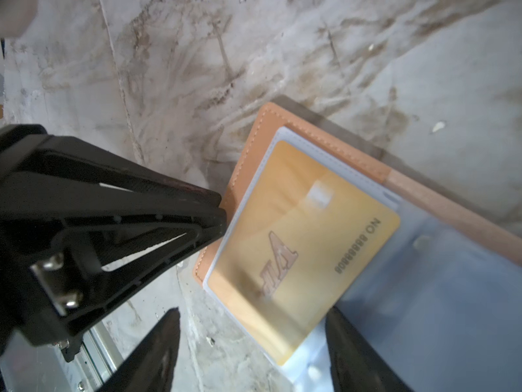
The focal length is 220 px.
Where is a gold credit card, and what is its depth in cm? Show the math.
Position in the image: (312, 229)
Edges: (242, 209), (342, 293)
Size in pixels = sqrt((342 - 242)^2 + (293 - 209)^2) = 131 px
Actual size: about 5.4 cm
Distance from the camera = focal length * actual size / size in pixels = 220 * 5.4 / 131 = 9.1 cm
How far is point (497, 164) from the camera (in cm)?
6.8
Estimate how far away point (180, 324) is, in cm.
15.7
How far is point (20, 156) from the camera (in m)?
0.083
